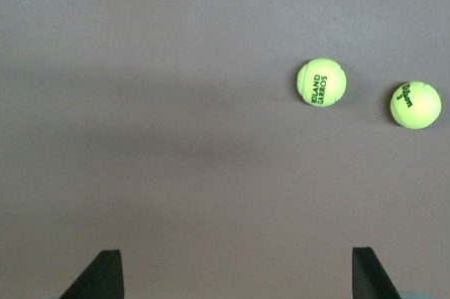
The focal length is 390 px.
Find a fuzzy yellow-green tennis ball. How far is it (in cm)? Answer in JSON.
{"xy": [320, 77], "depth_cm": 52.6}
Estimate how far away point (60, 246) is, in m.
0.625
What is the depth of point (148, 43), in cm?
57.6
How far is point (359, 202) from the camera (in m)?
0.612
